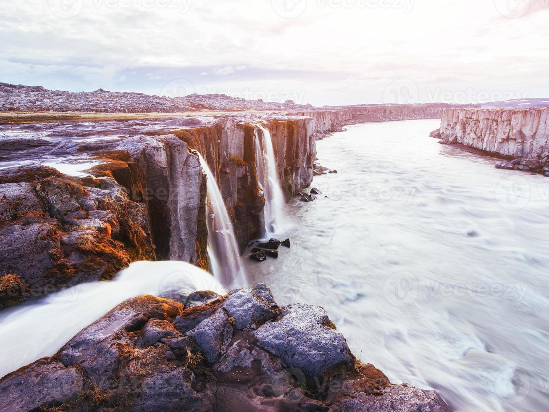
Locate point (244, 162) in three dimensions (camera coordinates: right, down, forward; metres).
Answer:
(-1.52, -2.17, 14.99)

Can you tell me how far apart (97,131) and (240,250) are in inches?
328

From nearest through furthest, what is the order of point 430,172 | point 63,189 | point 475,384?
point 63,189, point 475,384, point 430,172

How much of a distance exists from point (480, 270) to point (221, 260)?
10.3 m

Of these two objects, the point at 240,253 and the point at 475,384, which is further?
the point at 240,253

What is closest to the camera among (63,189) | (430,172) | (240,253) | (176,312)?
(176,312)

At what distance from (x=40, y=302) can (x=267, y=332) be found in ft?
9.39

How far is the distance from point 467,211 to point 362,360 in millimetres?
15884

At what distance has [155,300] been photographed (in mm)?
3759

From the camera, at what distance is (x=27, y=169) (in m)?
5.26

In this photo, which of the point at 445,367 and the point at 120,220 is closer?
the point at 120,220

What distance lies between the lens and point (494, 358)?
823 centimetres

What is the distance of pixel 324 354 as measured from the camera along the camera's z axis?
3277 mm

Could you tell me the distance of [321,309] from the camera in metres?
4.05

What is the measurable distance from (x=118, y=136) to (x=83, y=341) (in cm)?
929

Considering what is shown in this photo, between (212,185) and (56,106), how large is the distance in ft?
124

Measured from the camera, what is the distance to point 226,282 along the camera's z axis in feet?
36.5

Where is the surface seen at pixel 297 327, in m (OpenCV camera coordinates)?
(0.25, 1.40, 3.55)

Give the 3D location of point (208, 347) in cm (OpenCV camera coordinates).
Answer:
(-72, 152, 323)

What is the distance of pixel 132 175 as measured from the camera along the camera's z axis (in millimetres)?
7199

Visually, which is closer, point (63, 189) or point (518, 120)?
point (63, 189)

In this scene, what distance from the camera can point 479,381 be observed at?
7.34 meters

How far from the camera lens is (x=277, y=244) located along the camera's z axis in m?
14.0
